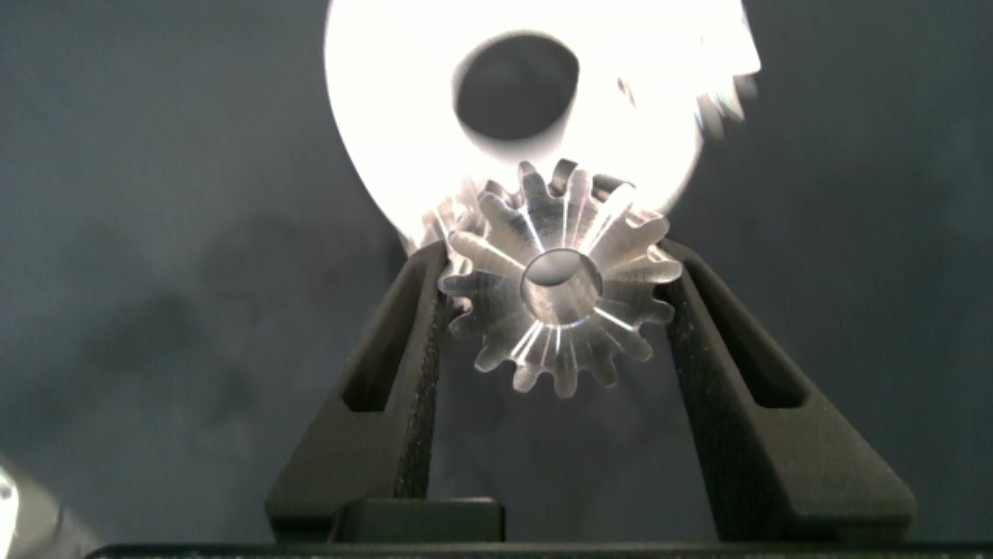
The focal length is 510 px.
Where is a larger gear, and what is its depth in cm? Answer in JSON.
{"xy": [560, 280], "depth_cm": 10.6}
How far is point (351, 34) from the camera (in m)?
0.184
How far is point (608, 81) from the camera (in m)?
0.185
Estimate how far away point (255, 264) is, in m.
0.217
